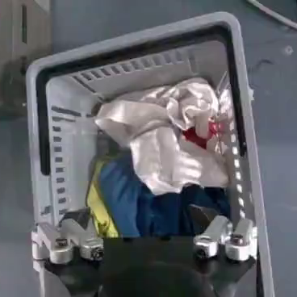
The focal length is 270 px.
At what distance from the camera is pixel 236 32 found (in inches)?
14.31

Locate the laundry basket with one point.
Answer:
(45, 122)

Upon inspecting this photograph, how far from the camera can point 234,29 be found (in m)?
0.363

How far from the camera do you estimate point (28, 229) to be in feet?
1.998

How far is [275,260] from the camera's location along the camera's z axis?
1.690 ft

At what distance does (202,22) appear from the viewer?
1.200ft

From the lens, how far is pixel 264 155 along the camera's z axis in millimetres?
530

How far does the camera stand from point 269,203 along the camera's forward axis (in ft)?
1.721
